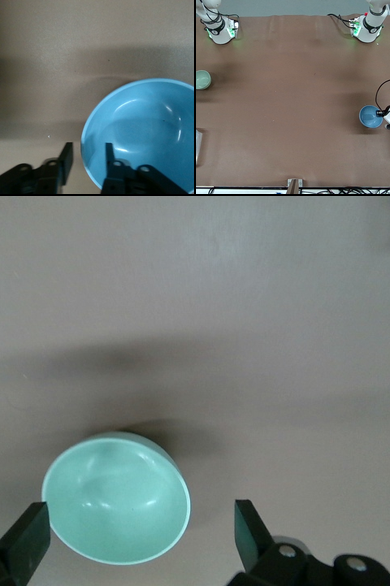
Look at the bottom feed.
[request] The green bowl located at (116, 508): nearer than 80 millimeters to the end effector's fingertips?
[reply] No.
